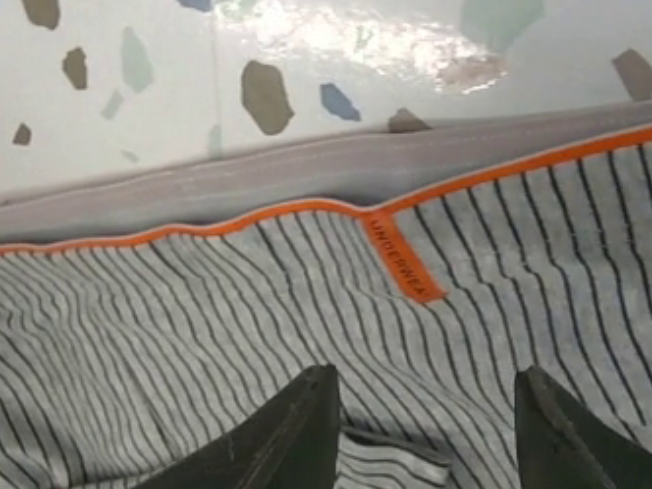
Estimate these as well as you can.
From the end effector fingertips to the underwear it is 7 inches.
